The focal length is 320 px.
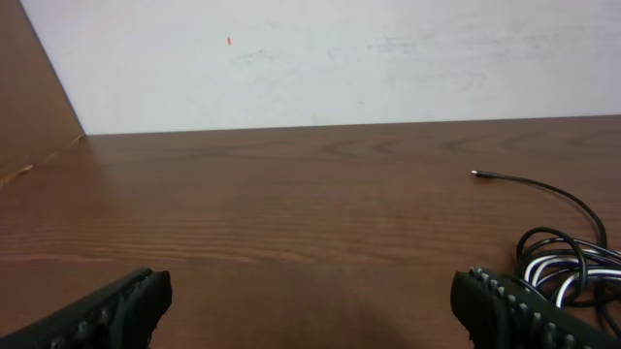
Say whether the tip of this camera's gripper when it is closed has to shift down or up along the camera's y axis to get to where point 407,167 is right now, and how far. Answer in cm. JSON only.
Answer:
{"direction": "up", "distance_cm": 4.5}

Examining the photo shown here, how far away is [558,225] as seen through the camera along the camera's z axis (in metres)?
0.341

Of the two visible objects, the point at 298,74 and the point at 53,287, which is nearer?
the point at 53,287

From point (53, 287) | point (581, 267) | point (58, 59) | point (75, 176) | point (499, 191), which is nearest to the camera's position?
point (581, 267)

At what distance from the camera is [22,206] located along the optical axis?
17.60 inches

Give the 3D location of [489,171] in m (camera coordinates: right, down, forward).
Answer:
(0.249, -0.005, 0.443)

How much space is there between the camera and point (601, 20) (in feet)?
1.630

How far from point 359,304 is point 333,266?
0.162 ft

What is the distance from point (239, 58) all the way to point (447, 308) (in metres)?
0.500

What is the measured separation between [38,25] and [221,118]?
34.8 cm

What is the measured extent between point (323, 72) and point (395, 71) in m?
0.127

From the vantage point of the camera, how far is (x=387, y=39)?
52.8cm

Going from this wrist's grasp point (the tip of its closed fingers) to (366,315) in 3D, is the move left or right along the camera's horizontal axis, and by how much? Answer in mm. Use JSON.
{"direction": "right", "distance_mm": 46}

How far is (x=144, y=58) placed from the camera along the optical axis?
1.871ft

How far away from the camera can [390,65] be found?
550 millimetres

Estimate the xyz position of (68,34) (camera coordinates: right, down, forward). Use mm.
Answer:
(-436, -251, 556)

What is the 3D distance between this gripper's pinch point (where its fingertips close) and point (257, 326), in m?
0.199

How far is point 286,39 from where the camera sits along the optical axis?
539 mm

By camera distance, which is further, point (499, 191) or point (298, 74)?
point (298, 74)

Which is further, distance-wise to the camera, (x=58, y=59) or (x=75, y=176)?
(x=58, y=59)

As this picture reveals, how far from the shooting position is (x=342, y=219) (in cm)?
37.6

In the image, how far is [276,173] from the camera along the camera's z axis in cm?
47.7

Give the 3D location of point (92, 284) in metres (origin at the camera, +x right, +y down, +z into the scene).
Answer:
(-0.223, 0.111, 0.316)

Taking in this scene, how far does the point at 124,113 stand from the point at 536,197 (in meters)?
0.714

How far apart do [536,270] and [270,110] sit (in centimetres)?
48.2

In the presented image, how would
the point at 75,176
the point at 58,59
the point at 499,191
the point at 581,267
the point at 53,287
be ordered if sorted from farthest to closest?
the point at 58,59, the point at 75,176, the point at 499,191, the point at 53,287, the point at 581,267

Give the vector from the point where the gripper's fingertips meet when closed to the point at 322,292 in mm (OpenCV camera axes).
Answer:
(10, 74, 195)
